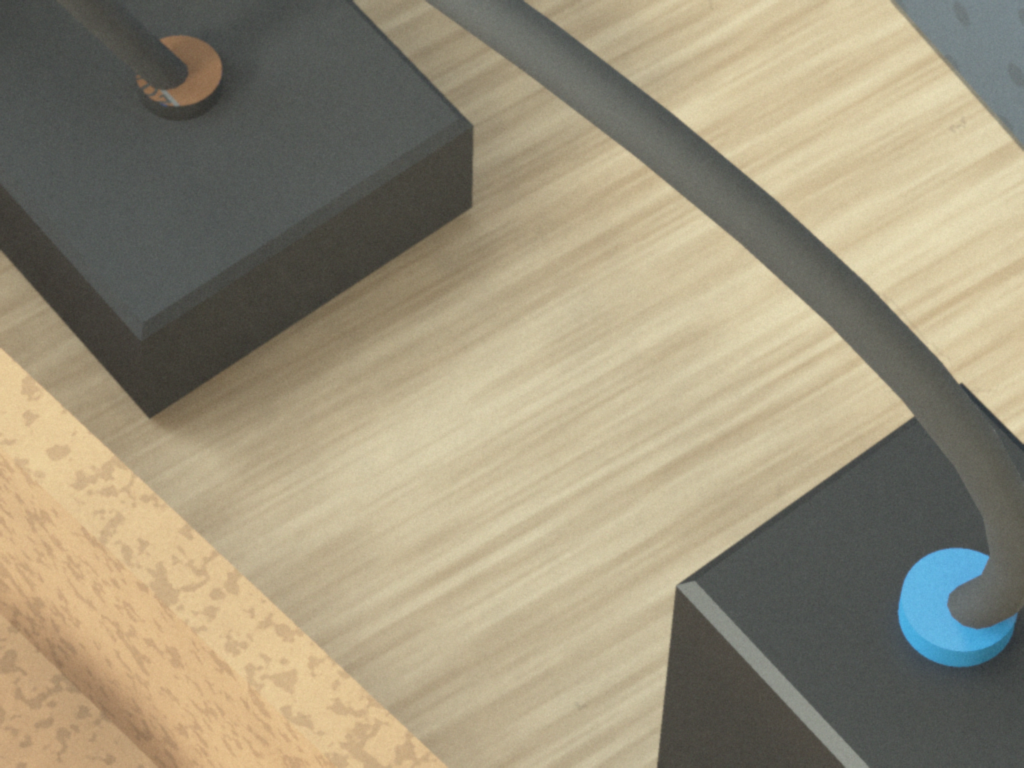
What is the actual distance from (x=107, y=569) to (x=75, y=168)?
112 millimetres

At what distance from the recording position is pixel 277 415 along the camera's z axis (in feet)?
2.65

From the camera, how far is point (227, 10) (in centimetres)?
81.8

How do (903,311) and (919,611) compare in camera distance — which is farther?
(903,311)

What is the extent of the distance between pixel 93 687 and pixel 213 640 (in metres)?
0.07

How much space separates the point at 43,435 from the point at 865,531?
5.84 inches

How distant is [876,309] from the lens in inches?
23.11

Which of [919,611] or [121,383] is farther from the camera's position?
[121,383]

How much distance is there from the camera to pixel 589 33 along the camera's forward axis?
0.86m

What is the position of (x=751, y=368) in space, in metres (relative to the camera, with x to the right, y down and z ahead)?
(0.046, -0.003, 0.815)

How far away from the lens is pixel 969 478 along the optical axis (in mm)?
605

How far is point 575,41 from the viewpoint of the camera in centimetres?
57.3

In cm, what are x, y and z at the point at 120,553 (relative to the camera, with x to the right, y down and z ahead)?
(-6.5, 2.8, 70.6)

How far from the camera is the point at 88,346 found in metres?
0.81

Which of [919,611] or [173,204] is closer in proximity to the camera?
[919,611]

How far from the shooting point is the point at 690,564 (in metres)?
0.79

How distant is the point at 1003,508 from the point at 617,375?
21.1cm

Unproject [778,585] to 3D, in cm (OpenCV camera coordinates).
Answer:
(4.1, 3.1, 65.2)

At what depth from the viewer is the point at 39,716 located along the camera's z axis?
77.0cm

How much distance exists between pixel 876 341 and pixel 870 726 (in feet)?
0.25

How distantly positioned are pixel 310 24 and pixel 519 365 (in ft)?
0.25
